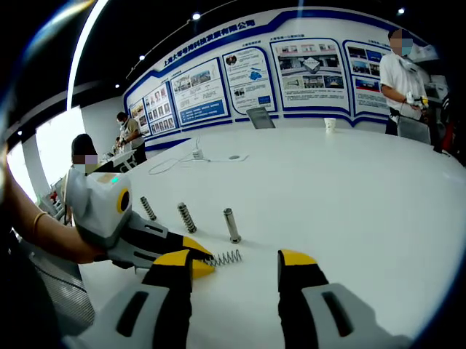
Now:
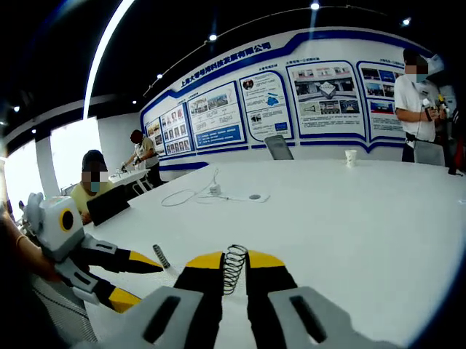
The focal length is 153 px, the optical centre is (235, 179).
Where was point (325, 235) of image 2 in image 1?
[298, 183]
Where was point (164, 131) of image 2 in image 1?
[148, 112]
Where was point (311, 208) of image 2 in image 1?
[286, 163]
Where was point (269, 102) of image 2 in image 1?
[252, 77]
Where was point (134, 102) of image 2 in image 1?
[117, 85]
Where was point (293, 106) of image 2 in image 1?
[276, 80]
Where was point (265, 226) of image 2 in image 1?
[242, 178]
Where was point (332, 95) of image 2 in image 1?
[316, 70]
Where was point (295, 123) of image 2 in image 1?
[279, 97]
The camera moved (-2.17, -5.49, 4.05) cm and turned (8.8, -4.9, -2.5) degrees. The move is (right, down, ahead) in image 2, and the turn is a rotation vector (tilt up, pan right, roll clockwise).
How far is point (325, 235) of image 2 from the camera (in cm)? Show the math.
Match in image 1: (298, 183)
Lens distortion: too large to triangulate
Depth by eye ~ 26.8 cm
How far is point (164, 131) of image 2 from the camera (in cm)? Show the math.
Match in image 1: (148, 112)
Lens distortion: too large to triangulate
Depth by eye ~ 347.4 cm
